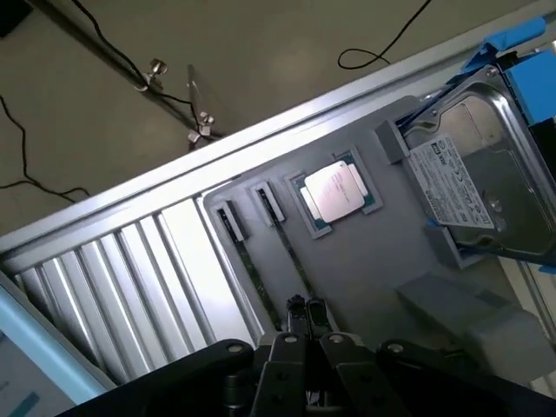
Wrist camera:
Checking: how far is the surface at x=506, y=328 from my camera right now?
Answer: 15.3 centimetres.
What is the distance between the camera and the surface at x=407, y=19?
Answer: 116.7 centimetres.
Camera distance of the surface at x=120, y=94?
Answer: 118.5 centimetres.
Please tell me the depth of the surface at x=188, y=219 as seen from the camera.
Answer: 30.2 centimetres.
